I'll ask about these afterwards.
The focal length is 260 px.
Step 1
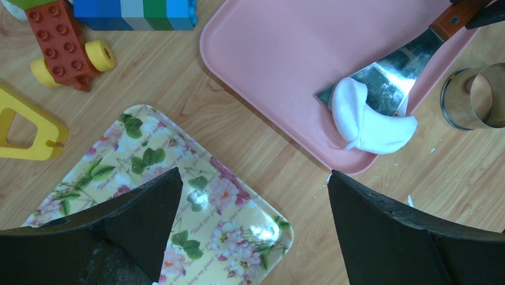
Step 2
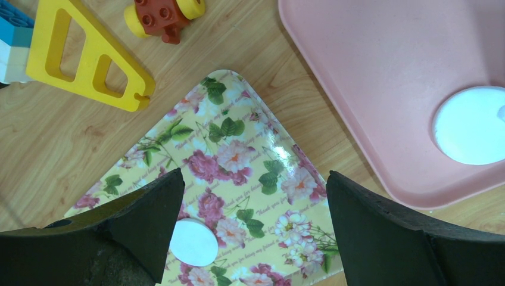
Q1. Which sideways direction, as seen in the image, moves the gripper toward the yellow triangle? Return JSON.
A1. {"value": "left"}

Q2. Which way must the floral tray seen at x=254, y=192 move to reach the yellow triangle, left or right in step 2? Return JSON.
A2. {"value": "left"}

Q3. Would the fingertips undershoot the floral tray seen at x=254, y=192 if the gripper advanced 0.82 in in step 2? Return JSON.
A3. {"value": true}

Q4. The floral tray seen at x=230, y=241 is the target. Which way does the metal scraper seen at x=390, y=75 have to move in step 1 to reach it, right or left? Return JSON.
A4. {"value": "left"}

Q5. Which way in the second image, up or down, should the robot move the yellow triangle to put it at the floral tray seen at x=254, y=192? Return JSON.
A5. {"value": "down"}

